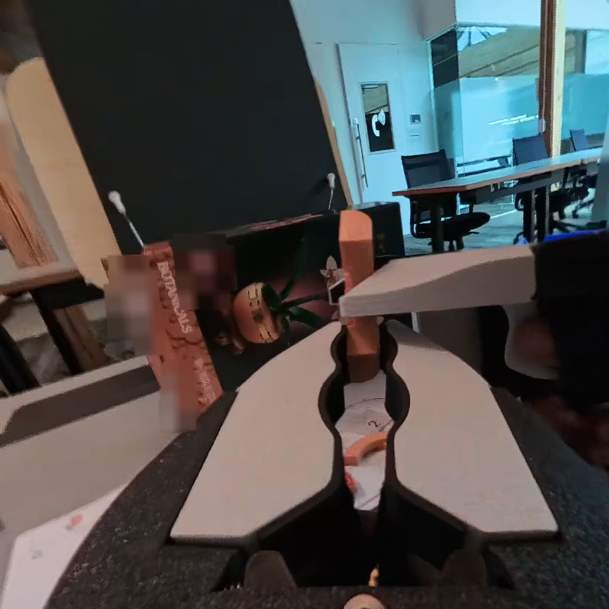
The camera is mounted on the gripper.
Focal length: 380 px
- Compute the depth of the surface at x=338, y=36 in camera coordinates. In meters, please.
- About 5.033 meters.
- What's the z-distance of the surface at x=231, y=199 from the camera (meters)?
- It's 0.501 meters away.
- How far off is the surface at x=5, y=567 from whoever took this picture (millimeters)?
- I'd estimate 301 millimeters.
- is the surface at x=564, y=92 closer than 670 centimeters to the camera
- yes
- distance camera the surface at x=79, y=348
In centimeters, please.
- 263.6 centimeters from the camera.
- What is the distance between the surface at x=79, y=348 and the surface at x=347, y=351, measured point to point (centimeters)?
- Best guess: 288.1 centimeters.
